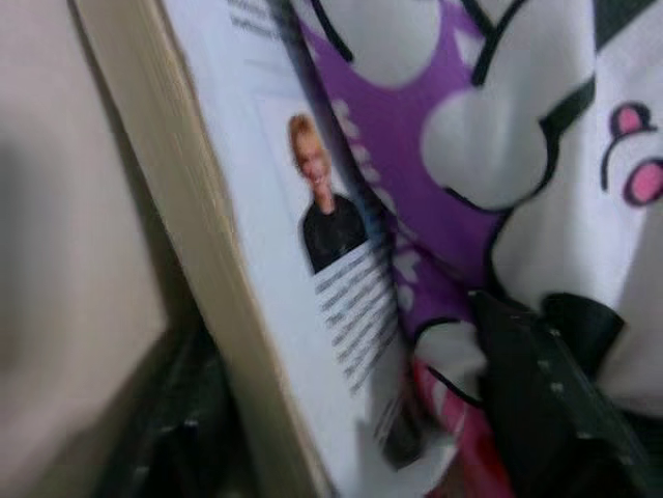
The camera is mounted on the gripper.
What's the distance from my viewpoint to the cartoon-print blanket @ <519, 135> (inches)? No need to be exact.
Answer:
3 inches
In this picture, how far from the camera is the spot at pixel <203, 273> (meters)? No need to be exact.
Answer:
0.07 meters
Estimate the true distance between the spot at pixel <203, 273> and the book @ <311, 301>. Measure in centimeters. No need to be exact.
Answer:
2 centimeters
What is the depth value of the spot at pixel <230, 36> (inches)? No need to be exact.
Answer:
3 inches
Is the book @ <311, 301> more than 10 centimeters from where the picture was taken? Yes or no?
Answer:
No
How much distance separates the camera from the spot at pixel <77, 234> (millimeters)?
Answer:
71 millimeters
